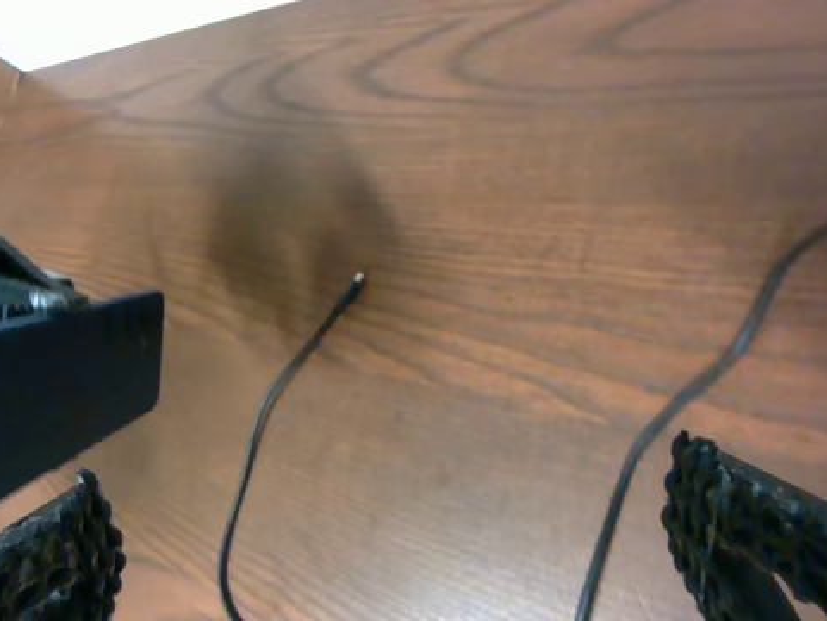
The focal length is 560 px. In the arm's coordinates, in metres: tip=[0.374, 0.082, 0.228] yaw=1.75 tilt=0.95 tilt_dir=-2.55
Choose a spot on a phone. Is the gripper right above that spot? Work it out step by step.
Phone: at (23, 387)
Spot straight below the gripper: (599, 541)
Gap right in the picture ≈ -0.183 m
Gap up in the picture ≈ 0.055 m
Picture right, in the arm's axes = (cos(yaw), sin(yaw)) = (cos(1.75), sin(1.75)) = (-0.178, 0.984)
Picture up, in the arm's axes = (-sin(yaw), cos(yaw)) = (-0.984, -0.178)
Move = gap right × picture right + gap up × picture up = -0.183 × (-0.178, 0.984) + 0.055 × (-0.984, -0.178) = (-0.022, -0.190) m
Goal = tip + move = (0.374, 0.082) + (-0.022, -0.190) = (0.352, -0.108) m
Distance to move = √((-0.022)² + (-0.190)²) = 0.191 m
Lined up (within 0.02 m)? 0.191 ≥ 0.02, so no
